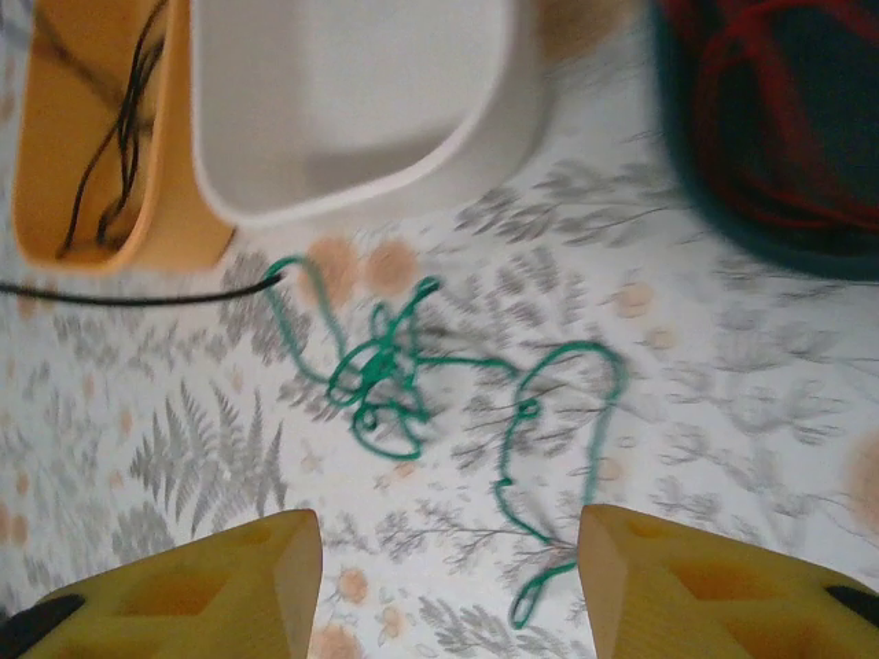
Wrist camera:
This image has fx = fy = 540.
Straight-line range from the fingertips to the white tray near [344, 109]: 25.5 centimeters.
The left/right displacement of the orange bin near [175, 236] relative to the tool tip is 14.7 centimeters to the left.
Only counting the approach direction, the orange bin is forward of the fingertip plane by 21.9 centimeters.
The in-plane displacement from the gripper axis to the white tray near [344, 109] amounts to 5.3 centimeters to the left and 5.7 centimeters up.
